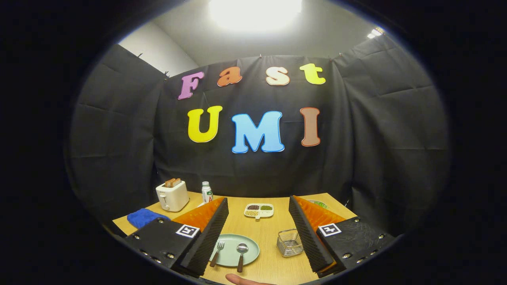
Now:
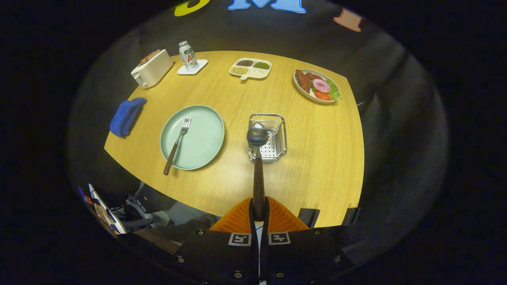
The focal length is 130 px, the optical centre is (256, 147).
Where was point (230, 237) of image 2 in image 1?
on the gripper
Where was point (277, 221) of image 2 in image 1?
on the gripper
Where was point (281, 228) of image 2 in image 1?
on the gripper
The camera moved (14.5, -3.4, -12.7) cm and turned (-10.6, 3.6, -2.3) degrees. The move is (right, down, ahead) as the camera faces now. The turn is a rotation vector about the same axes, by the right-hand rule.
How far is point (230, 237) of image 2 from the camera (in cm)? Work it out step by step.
In image 1: it moves with the camera, so can't triangulate
Depth ≈ 6.1 cm
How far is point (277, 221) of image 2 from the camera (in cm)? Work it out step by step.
In image 1: it moves with the camera, so can't triangulate
Depth ≈ 8.8 cm
